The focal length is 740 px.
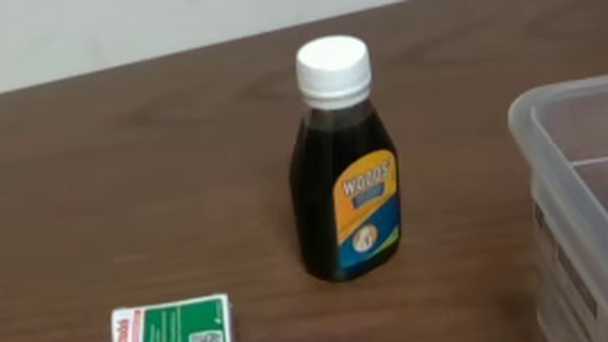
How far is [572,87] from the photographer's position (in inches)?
11.42

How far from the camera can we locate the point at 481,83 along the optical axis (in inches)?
19.86

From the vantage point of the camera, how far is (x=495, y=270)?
35.9cm

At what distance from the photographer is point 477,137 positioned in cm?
45.1

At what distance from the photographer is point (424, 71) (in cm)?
52.6

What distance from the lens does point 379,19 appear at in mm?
609

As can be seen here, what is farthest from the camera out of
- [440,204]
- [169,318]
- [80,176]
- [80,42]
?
[80,42]

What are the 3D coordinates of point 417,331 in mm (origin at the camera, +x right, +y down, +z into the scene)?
(46, 68, 331)

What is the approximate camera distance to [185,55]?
602mm

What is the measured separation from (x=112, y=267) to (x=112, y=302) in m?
0.03

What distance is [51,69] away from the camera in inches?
23.26

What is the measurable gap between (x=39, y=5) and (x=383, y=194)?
0.36 meters

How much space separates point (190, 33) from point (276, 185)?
22.2 centimetres

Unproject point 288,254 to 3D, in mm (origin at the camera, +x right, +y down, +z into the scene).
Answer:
(-10, 42, 382)

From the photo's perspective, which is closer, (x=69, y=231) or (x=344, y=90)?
(x=344, y=90)

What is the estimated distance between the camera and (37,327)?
0.35 m

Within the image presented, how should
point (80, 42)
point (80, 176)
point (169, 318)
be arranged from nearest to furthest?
point (169, 318)
point (80, 176)
point (80, 42)

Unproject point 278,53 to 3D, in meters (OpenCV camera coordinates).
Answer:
(-0.021, -0.091, 0.582)

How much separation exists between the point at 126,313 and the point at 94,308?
0.188ft

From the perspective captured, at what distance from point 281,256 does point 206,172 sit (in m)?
0.10

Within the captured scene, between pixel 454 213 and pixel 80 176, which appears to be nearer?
pixel 454 213

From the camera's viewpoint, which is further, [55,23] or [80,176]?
[55,23]

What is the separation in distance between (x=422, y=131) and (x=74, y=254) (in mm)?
219
